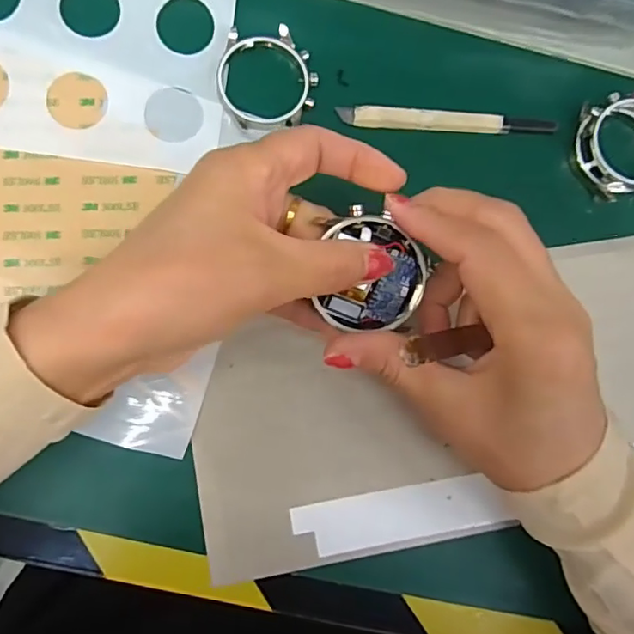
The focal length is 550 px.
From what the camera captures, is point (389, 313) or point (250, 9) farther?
point (250, 9)

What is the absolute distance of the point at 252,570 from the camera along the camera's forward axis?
24.8 cm

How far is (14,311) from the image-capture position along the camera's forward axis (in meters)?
0.174

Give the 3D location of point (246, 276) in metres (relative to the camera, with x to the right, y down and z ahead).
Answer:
(-0.023, -0.013, 0.179)

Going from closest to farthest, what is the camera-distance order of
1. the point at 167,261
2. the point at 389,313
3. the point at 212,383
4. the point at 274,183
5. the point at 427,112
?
the point at 167,261
the point at 274,183
the point at 389,313
the point at 212,383
the point at 427,112

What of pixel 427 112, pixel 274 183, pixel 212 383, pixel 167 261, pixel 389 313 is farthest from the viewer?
pixel 427 112

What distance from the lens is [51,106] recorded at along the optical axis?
10.01 inches

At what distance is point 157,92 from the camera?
0.264 metres

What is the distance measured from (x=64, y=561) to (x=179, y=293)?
0.477ft

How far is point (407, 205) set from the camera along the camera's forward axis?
206 mm

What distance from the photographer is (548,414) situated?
18.9 centimetres

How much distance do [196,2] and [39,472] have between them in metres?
0.235

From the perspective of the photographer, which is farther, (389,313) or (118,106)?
(118,106)

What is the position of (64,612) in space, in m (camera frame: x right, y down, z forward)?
(-0.163, 0.191, 0.347)

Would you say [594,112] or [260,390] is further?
[594,112]

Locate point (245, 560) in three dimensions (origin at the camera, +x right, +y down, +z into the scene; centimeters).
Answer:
(-3.3, 10.9, 24.8)

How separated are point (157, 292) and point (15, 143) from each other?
142mm

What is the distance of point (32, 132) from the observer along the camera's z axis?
9.89 inches

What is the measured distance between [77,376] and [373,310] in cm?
11.1

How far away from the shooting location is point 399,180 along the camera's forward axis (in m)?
0.215

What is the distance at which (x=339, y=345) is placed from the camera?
208 millimetres

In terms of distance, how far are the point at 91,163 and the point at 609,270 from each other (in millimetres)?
264

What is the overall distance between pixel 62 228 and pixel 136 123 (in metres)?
0.063
